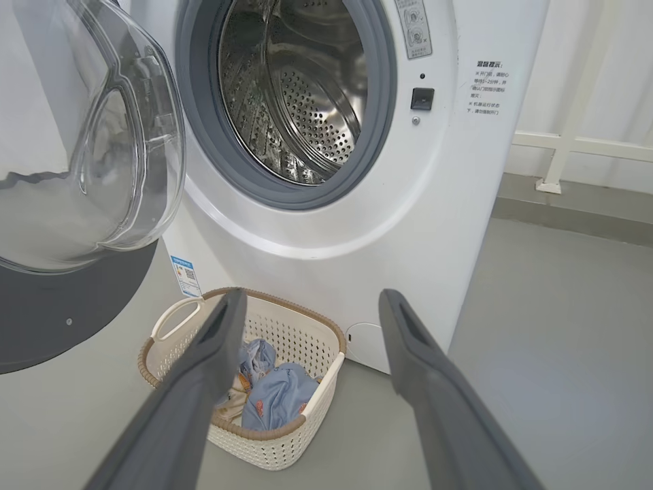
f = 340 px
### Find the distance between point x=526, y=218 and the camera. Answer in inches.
About 42.4 inches

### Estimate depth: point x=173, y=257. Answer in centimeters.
About 68.6 centimeters

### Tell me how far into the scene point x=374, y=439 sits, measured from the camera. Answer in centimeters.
About 50.6 centimeters

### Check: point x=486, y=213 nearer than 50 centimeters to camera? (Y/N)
Y

